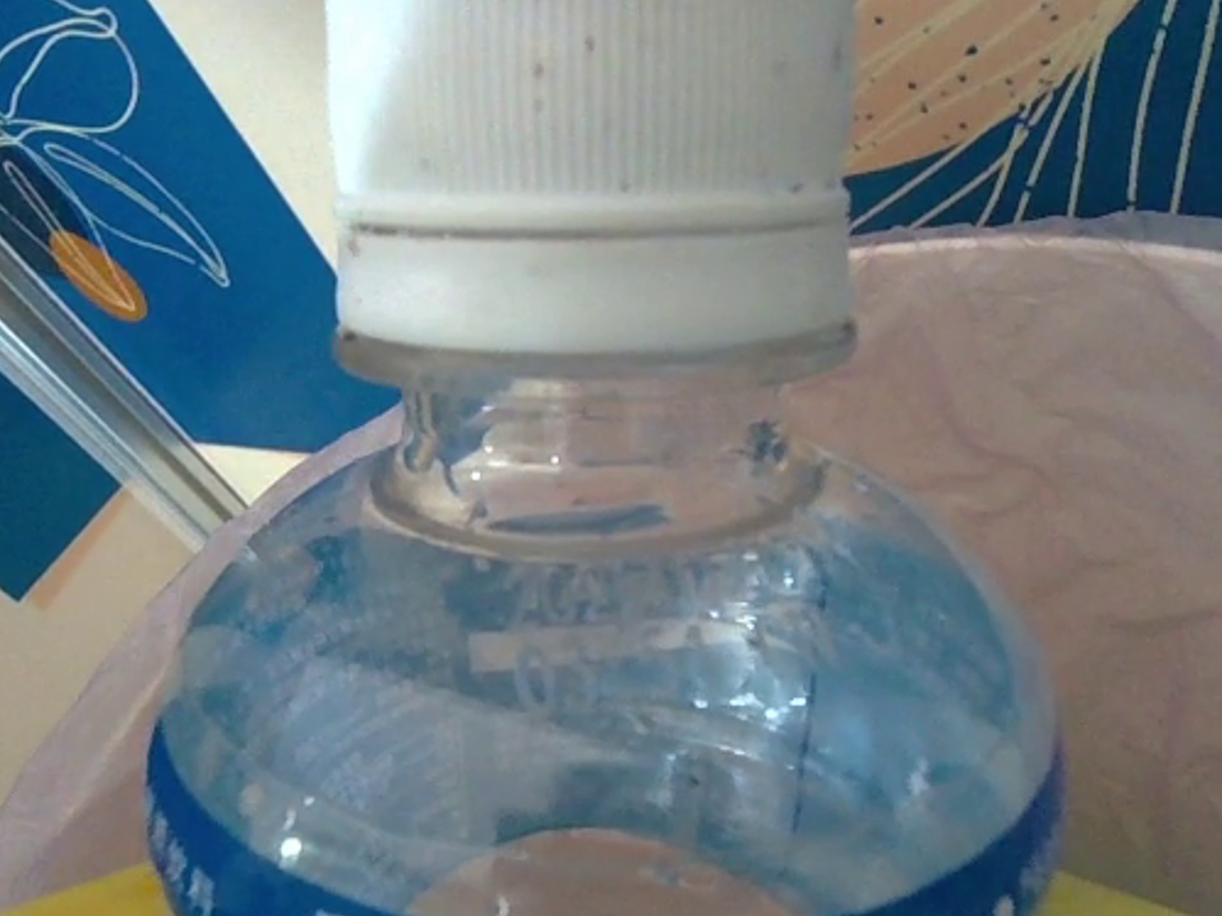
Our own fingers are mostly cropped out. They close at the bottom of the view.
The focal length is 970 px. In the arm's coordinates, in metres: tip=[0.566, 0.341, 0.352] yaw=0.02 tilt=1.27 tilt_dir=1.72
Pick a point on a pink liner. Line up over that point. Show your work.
Pink liner: pixel (1186, 520)
Where the gripper would land: (606, 887)
Gap right in the image ≈ 0.094 m
Gap up in the image ≈ 0.101 m
Image right, in the arm's axes = (cos(yaw), sin(yaw)) = (cos(0.02), sin(0.02)) = (1.000, 0.020)
Image up, in the arm's axes = (-sin(yaw), cos(yaw)) = (-0.020, 1.000)
Move = gap right × image right + gap up × image up = 0.094 × (1.000, 0.020) + 0.101 × (-0.020, 1.000) = (0.092, 0.103) m
Target = tip + move = (0.566, 0.341) + (0.092, 0.103) = (0.658, 0.444) m
Distance to move = √(0.092² + 0.103²) = 0.138 m
Lined up before moving (within 0.02 m)? 0.138 ≥ 0.02, so no
